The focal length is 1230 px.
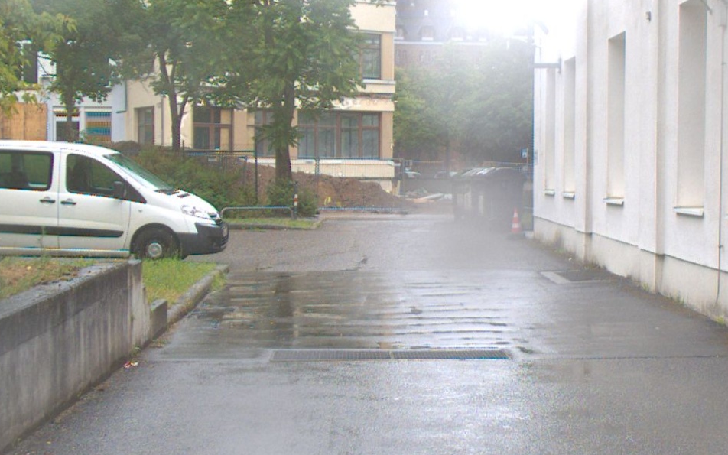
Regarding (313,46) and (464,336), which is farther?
(313,46)

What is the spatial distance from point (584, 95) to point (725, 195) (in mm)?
7358

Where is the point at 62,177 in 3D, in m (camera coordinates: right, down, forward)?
(-4.60, -0.74, 19.21)

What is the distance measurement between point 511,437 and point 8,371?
285cm

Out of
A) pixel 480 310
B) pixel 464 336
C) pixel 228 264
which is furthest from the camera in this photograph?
pixel 228 264

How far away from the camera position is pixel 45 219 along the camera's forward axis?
19.1m

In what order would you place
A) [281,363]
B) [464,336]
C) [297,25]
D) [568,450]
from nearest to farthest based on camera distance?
1. [568,450]
2. [281,363]
3. [464,336]
4. [297,25]

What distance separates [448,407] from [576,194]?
40.6 ft

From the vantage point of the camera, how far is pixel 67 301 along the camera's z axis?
27.0 ft

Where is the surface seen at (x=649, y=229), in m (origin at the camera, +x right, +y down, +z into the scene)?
(3.57, 0.02, 15.22)

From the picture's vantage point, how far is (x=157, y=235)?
62.9ft

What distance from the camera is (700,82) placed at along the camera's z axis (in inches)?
556

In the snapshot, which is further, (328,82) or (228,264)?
(328,82)

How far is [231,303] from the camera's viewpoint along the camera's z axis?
15.0 m

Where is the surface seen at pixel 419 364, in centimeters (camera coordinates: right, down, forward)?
(46, 107, 1013)

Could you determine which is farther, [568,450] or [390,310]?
[390,310]

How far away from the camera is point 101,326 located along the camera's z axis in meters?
9.20

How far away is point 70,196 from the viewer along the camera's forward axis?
19.2 meters

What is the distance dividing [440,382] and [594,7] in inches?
441

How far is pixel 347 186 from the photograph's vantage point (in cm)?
5604

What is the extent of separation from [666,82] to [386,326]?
4657 millimetres

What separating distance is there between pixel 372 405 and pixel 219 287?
855 cm

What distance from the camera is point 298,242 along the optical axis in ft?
81.8
